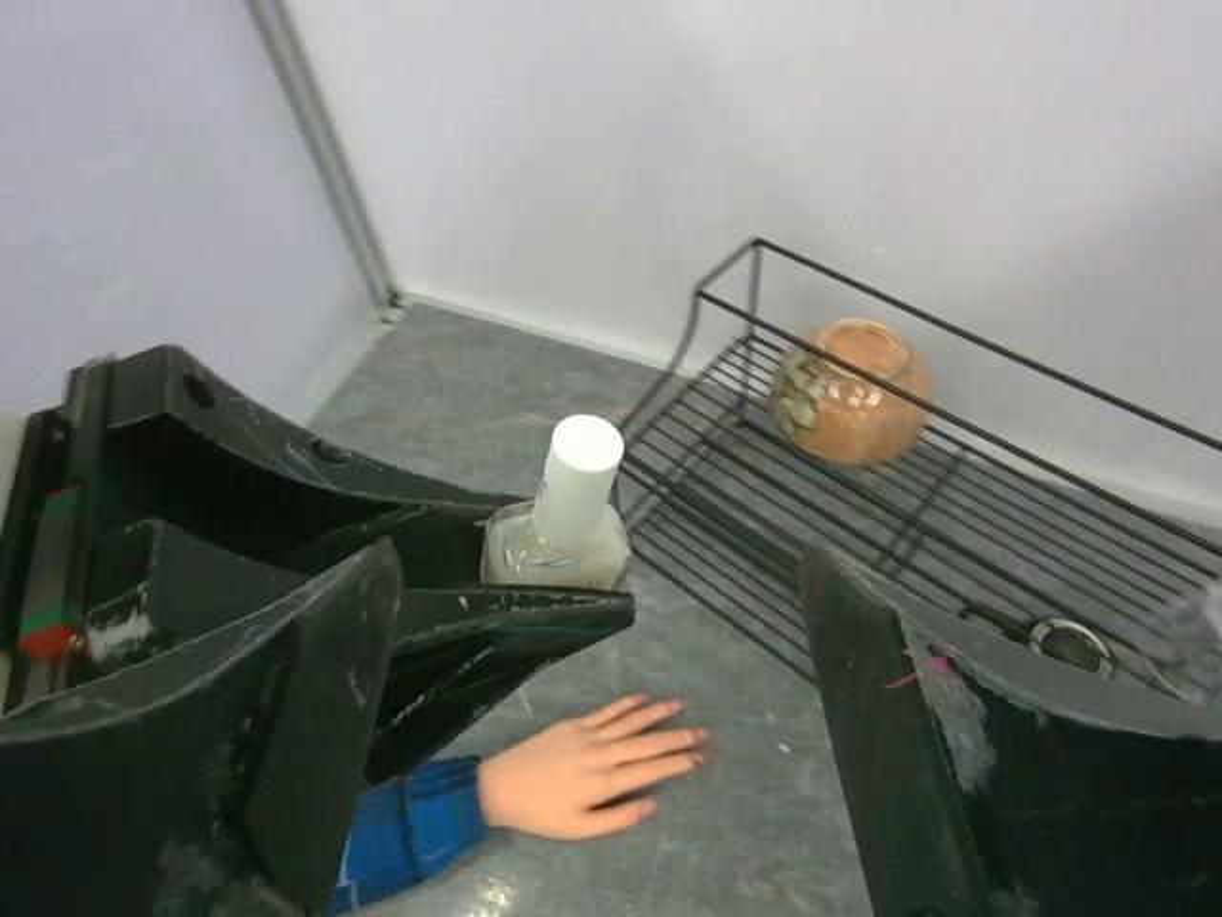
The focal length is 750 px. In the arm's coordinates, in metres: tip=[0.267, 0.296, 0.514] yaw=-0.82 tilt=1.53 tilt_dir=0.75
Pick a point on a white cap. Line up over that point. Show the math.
White cap: at (587, 444)
Where the gripper would land: (671, 913)
Gap right in the picture ≈ -0.002 m
Gap up in the picture ≈ 0.027 m
Picture right, in the arm's axes = (cos(yaw), sin(yaw)) = (cos(-0.82), sin(-0.82)) = (0.682, -0.731)
Picture up, in the arm's axes = (-sin(yaw), cos(yaw)) = (0.731, 0.682)
Move = gap right * picture right + gap up * picture up = -0.002 * (0.682, -0.731) + 0.027 * (0.731, 0.682) = (0.018, 0.020) m
New position = tip + move = (0.267, 0.296) + (0.018, 0.020) = (0.285, 0.316) m
Length of the move = sqrt(0.018^2 + 0.020^2) = 0.027 m
Lined up before the move (within 0.02 m)? 0.027 >= 0.02, so no
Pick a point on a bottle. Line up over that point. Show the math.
Bottle: at (558, 539)
Where the gripper would land: (671, 913)
Gap right in the picture ≈ -0.012 m
Gap up in the picture ≈ 0.019 m
Picture right, in the arm's axes = (cos(yaw), sin(yaw)) = (cos(-0.82), sin(-0.82)) = (0.682, -0.731)
Picture up, in the arm's axes = (-sin(yaw), cos(yaw)) = (0.731, 0.682)
Move = gap right * picture right + gap up * picture up = -0.012 * (0.682, -0.731) + 0.019 * (0.731, 0.682) = (0.006, 0.022) m
New position = tip + move = (0.267, 0.296) + (0.006, 0.022) = (0.273, 0.318) m
Length of the move = sqrt(0.006^2 + 0.022^2) = 0.023 m
Lined up before the move (within 0.02 m)? 0.023 >= 0.02, so no
